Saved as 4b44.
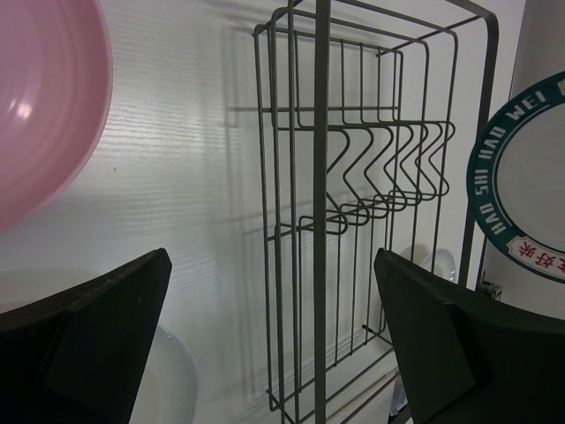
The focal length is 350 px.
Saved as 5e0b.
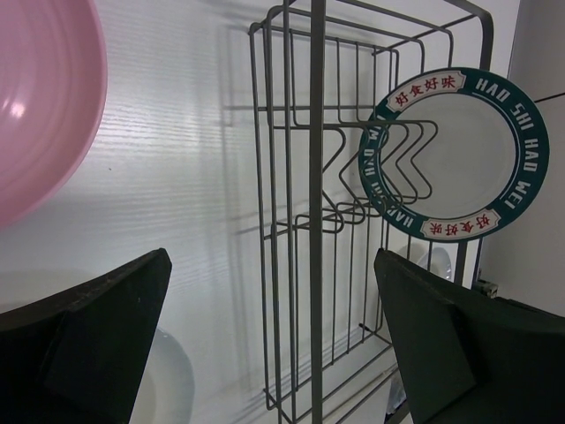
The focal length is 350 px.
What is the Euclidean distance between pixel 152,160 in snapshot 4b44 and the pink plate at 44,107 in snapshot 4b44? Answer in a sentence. Pixel 152,160 in snapshot 4b44 and the pink plate at 44,107 in snapshot 4b44 sit about 7.0 cm from each other.
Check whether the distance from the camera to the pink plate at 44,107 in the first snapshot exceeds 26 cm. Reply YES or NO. NO
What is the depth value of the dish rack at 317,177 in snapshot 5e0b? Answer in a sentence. In camera coordinates, the dish rack at 317,177 in snapshot 5e0b has a depth of 21.1 cm.
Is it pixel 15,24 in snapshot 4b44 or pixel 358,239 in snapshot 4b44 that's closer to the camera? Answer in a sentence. Between pixel 15,24 in snapshot 4b44 and pixel 358,239 in snapshot 4b44, the one more in the foreground is pixel 15,24 in snapshot 4b44.
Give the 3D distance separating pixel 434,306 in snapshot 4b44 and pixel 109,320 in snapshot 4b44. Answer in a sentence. The segment joining pixel 434,306 in snapshot 4b44 and pixel 109,320 in snapshot 4b44 has a length of 8.9 cm.
